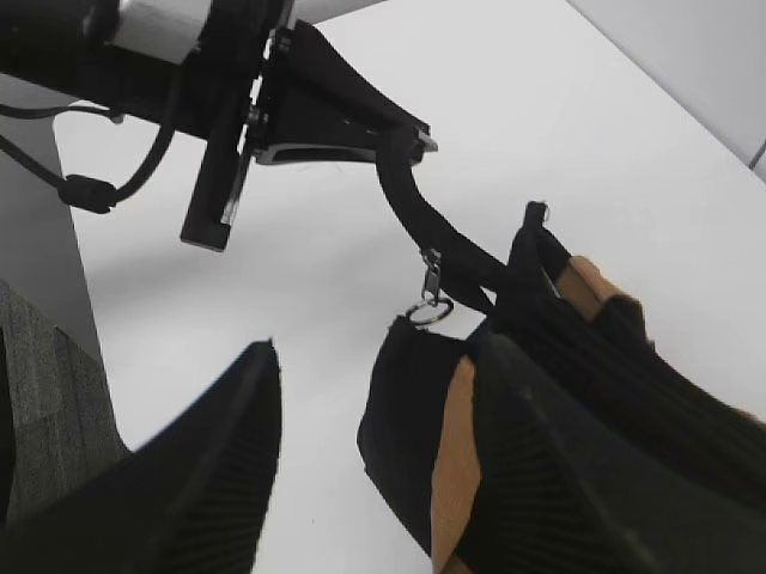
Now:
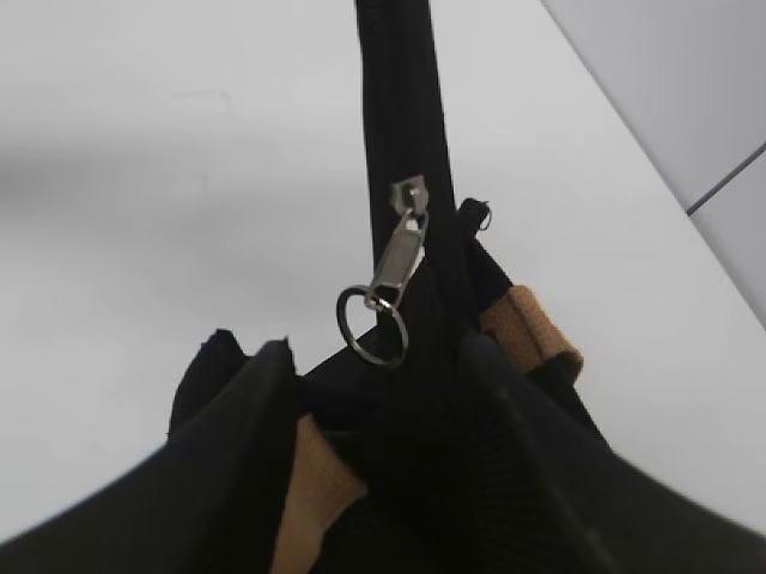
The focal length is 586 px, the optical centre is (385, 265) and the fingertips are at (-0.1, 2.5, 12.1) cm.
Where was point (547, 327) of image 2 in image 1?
[600, 281]
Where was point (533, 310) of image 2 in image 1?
[587, 271]
